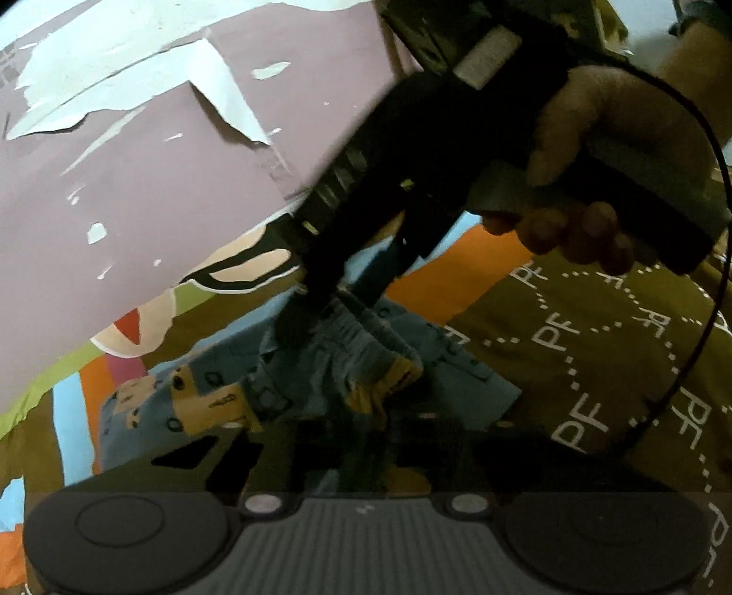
Depth reading at pixel (x=281, y=276)?
33.7 centimeters.
Which object, pixel (x=172, y=279) or pixel (x=455, y=319), has more distance to the camera?
Pixel (x=172, y=279).
Now determine: pixel (x=508, y=188) or pixel (x=127, y=310), which is farther from the camera?
Pixel (x=127, y=310).
